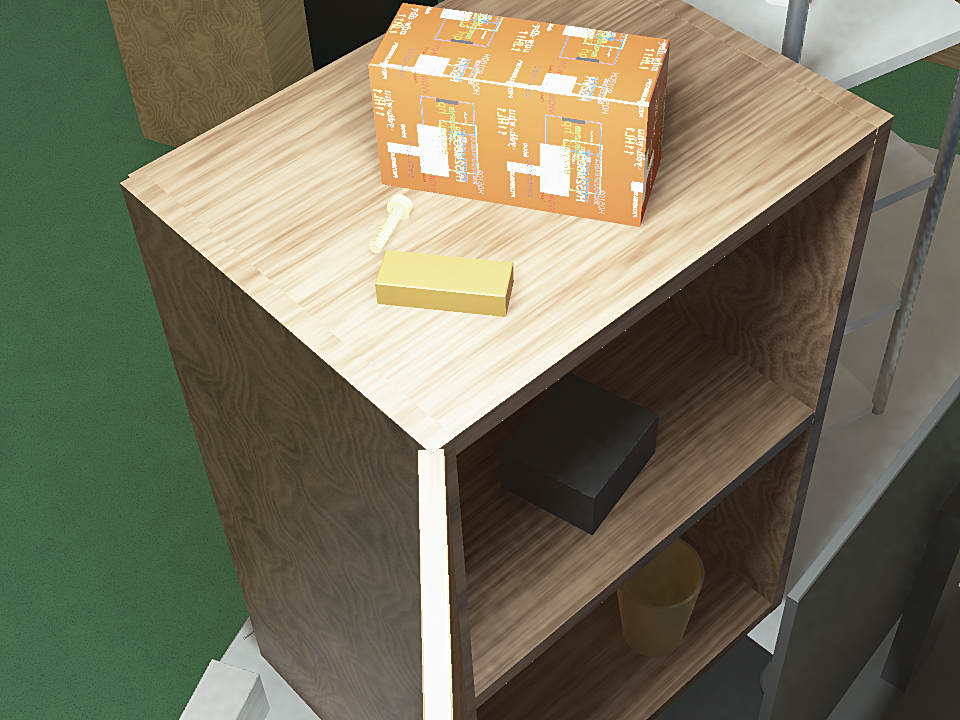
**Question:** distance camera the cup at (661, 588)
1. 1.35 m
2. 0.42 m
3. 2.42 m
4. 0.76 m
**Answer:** 1.

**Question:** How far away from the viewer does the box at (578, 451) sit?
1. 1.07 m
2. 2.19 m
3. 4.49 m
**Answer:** 1.

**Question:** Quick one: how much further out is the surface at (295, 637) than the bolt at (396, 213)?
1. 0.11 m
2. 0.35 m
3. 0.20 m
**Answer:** 2.

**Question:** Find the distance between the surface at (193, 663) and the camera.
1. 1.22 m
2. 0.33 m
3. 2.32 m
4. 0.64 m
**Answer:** 3.

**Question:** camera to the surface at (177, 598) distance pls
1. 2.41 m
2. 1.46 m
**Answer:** 1.

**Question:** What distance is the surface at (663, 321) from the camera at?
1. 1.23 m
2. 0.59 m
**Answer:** 1.

